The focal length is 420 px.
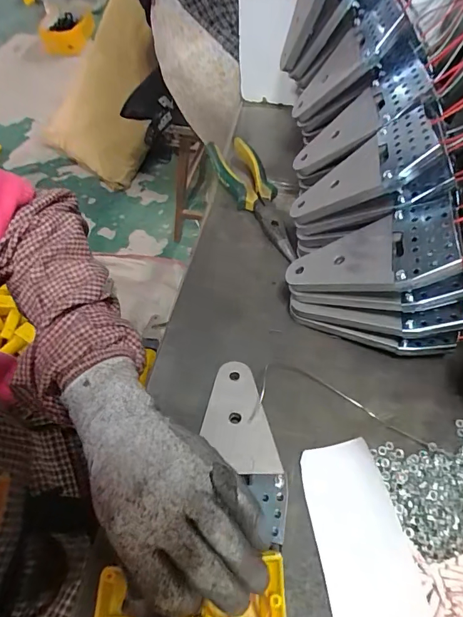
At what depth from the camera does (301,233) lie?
0.399 m

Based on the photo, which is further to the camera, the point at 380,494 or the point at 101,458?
the point at 380,494

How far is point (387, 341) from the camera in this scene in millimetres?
349

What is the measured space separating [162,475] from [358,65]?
39.6 centimetres

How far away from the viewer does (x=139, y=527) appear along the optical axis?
22.7cm

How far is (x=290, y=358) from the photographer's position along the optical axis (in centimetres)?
36.7

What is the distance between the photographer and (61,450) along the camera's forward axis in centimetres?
46.8

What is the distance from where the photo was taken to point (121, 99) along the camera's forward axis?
5.007 ft

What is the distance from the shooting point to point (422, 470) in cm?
30.9

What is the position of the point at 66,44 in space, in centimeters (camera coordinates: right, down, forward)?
(-89.2, -143.1, 224.7)

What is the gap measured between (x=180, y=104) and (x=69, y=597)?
3.389 ft

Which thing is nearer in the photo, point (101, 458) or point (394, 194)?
point (101, 458)

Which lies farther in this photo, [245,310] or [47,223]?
[245,310]

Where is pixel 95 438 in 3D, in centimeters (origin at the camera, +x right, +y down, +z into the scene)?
(-9.3, 8.9, 28.4)

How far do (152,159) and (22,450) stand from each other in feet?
5.160

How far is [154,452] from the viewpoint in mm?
257

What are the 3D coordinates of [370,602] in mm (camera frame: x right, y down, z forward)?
(91, 192, 271)

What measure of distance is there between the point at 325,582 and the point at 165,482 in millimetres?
138

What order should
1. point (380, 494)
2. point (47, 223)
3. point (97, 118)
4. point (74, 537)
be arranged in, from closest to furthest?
point (380, 494) < point (47, 223) < point (74, 537) < point (97, 118)

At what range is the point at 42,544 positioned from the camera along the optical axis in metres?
0.381

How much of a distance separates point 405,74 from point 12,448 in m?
0.455

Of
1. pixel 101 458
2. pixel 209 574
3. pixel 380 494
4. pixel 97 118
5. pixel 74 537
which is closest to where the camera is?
pixel 209 574

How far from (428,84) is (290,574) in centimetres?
38.6
